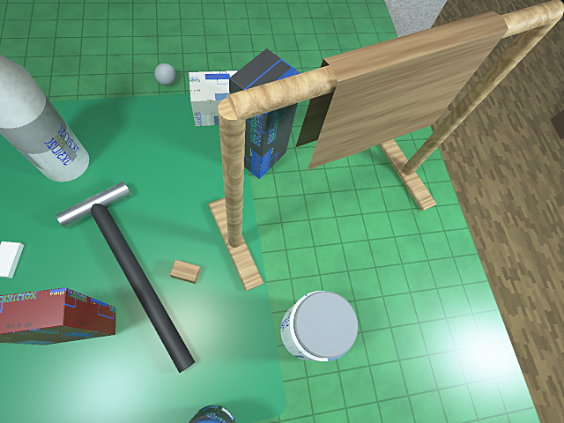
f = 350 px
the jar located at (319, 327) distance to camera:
42.1 centimetres.
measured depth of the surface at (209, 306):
53.7 centimetres.
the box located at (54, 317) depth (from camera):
35.5 centimetres.
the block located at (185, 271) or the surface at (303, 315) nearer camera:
The surface at (303, 315).
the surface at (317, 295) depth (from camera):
43.5 centimetres.
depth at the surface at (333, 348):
41.3 centimetres.
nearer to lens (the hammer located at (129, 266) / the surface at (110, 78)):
The hammer located at (129, 266).
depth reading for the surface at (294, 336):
43.0 centimetres.
